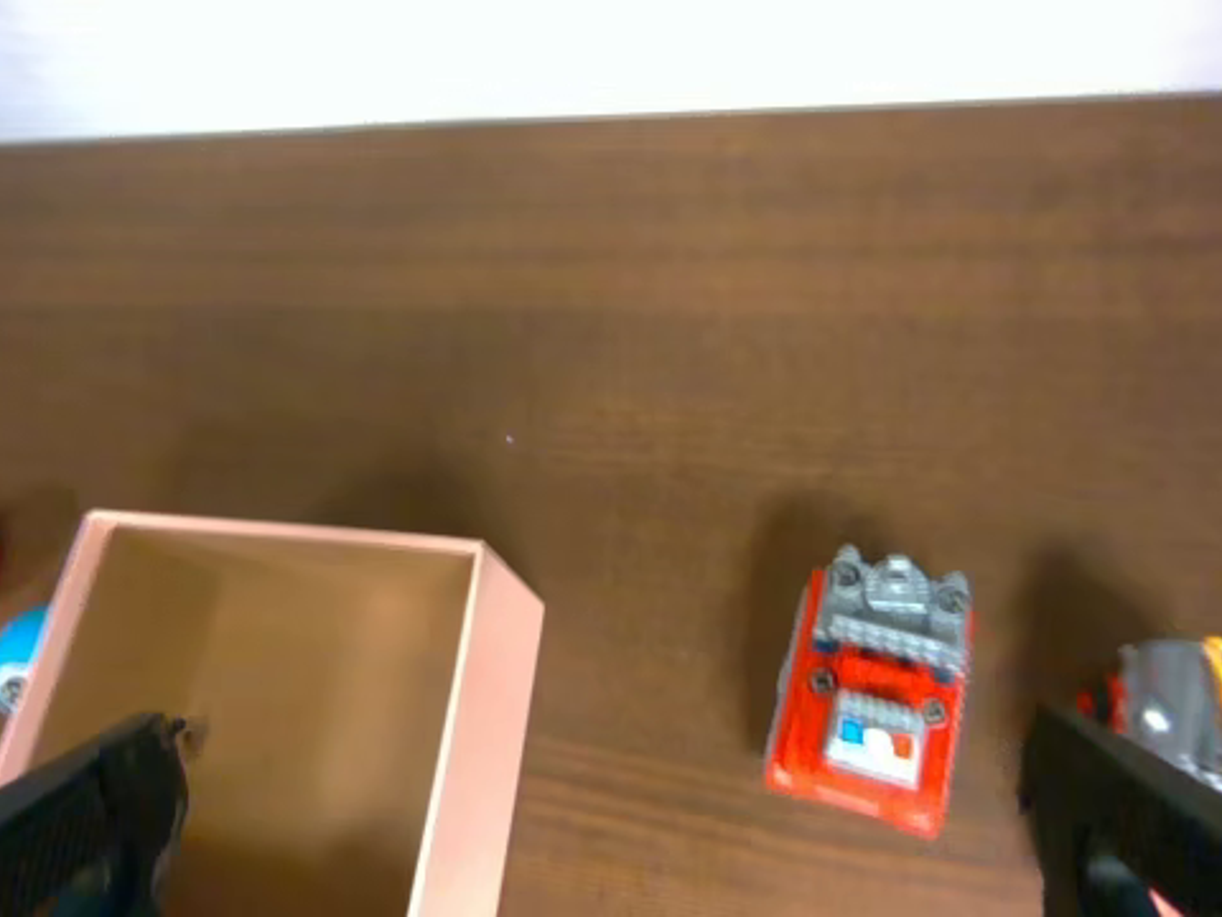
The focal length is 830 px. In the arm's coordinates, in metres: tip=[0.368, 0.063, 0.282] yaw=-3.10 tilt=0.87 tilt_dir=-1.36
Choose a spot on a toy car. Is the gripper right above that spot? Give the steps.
Toy car: pixel (874, 673)
Going straight down, the gripper lands at: (709, 815)
Gap right in the image ≈ 0.066 m
Gap up in the image ≈ 0.047 m
Image right, in the arm's axes = (cos(yaw), sin(yaw)) = (cos(-3.10), sin(-3.10)) = (-0.999, -0.042)
Image up, in the arm's axes = (-sin(yaw), cos(yaw)) = (0.042, -0.999)
Move = gap right · image right + gap up · image up = 0.066 · (-0.999, -0.042) + 0.047 · (0.042, -0.999) = (-0.064, -0.050) m
New position = tip + move = (0.368, 0.063) + (-0.064, -0.050) = (0.304, 0.013) m
Length of the move = √((-0.064)² + (-0.050)²) = 0.081 m
Lined up (within 0.02 m)? 0.081 ≥ 0.02, so no
